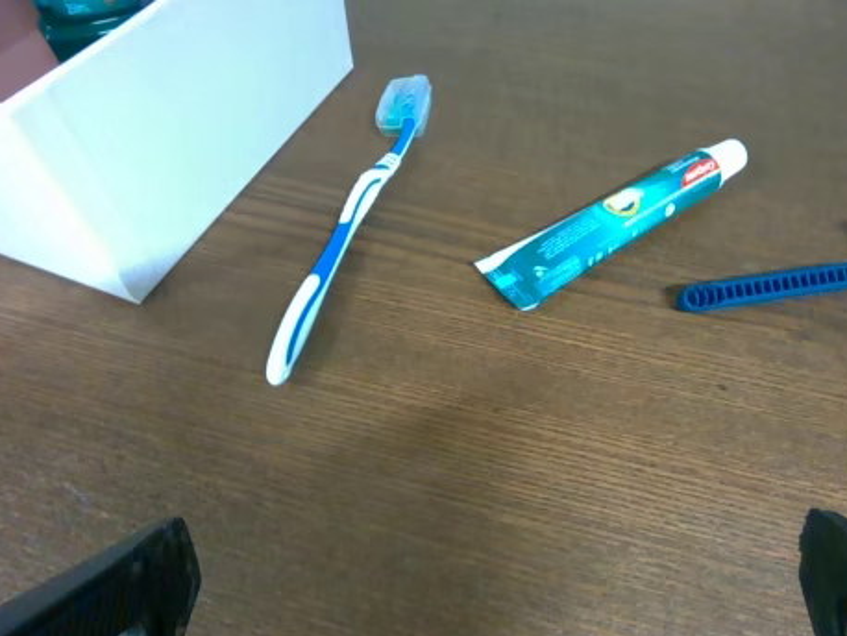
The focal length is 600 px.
The side of the gripper that the toothbrush at 404,108 is on is the left.
With respect to the fingers, the teal Colgate toothpaste tube at 535,267 is located on the right.
The toothbrush at 404,108 lies ahead of the gripper tips, along the gripper axis, by 10 inches.
